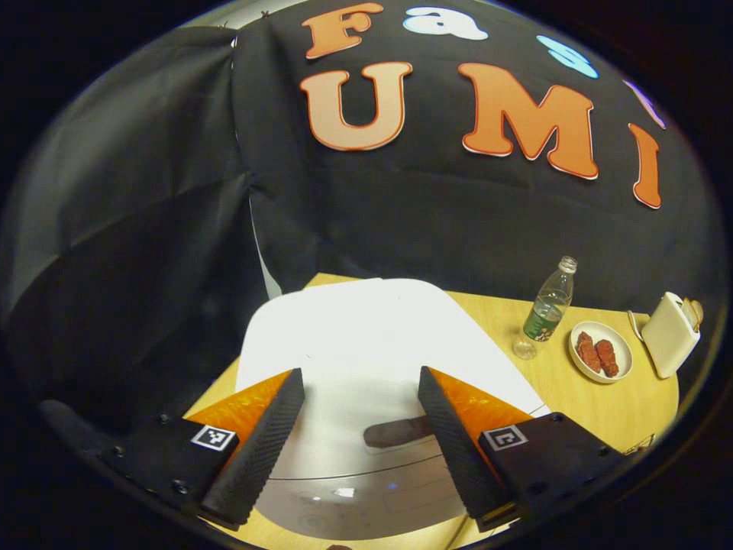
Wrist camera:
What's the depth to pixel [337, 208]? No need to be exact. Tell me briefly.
The photo places pixel [337, 208] at a depth of 68 cm.
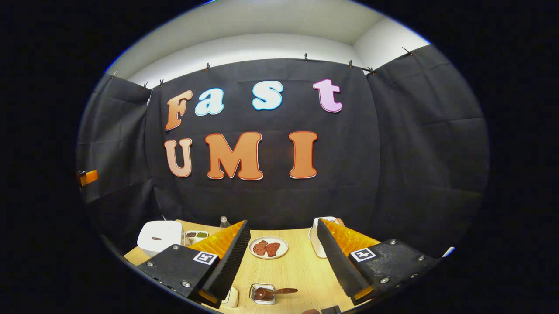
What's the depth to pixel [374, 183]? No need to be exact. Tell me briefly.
The photo places pixel [374, 183] at a depth of 76 cm.
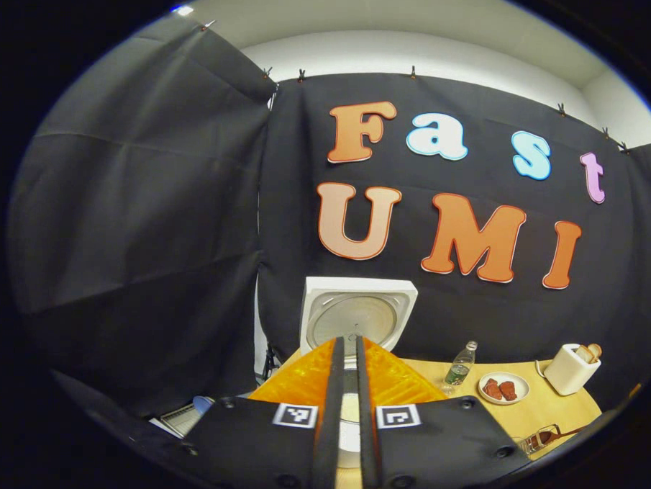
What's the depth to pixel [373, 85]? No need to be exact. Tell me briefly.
The photo places pixel [373, 85] at a depth of 82 cm.
